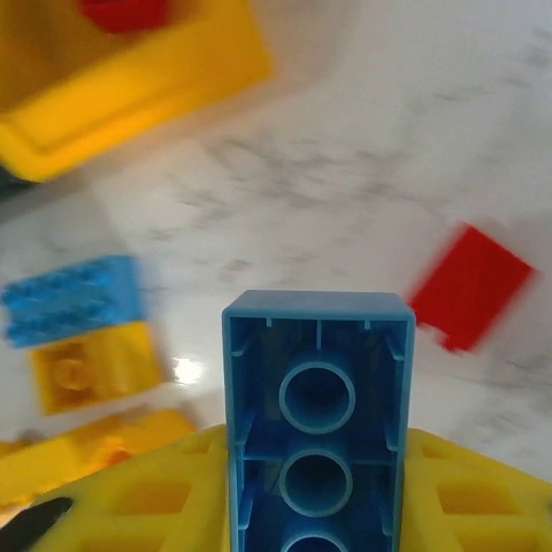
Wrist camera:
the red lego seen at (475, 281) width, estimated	38 mm
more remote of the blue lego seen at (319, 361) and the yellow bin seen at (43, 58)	the yellow bin
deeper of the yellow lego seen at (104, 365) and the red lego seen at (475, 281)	the yellow lego
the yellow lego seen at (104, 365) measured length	54 mm
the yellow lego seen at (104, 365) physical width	31 mm
